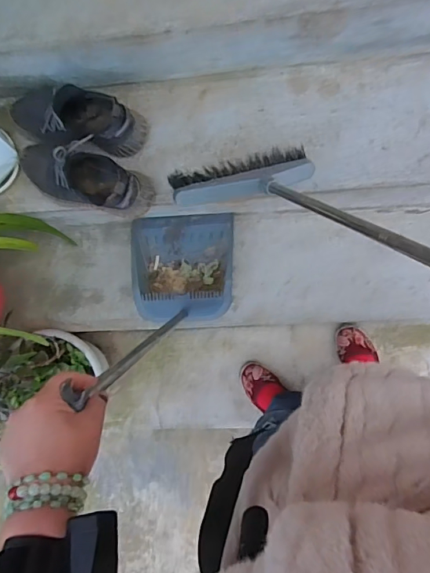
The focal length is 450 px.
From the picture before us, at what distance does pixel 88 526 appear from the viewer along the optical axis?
316mm

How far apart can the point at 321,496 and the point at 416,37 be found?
0.83m

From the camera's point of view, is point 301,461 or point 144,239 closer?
point 301,461

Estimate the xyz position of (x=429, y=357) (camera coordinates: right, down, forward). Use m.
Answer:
(0.566, 0.189, 1.179)

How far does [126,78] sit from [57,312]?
580 millimetres

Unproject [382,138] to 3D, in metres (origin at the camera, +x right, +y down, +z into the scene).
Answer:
(0.323, -0.286, 0.861)

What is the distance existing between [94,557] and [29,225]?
876mm

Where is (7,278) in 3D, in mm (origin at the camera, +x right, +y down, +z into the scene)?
(-534, -20, 1168)

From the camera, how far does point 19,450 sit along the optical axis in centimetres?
37.1

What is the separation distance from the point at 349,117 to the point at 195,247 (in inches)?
16.64

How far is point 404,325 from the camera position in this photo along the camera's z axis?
3.832 ft

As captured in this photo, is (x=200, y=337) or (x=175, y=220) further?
(x=200, y=337)

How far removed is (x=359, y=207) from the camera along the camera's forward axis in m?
0.98

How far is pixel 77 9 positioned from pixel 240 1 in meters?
0.28

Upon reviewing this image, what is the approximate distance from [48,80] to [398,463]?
92.9 centimetres

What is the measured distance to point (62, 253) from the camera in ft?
3.67

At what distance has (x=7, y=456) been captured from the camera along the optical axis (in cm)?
37.9

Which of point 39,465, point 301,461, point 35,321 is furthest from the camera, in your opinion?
point 35,321

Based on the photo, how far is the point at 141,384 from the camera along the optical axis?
1288 millimetres

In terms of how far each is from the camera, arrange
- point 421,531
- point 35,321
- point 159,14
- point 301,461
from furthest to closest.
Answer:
point 35,321 > point 159,14 > point 301,461 > point 421,531

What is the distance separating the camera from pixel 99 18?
30.38 inches

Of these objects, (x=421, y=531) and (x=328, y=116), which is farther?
(x=328, y=116)

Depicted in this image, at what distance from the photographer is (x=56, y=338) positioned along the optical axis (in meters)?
1.11
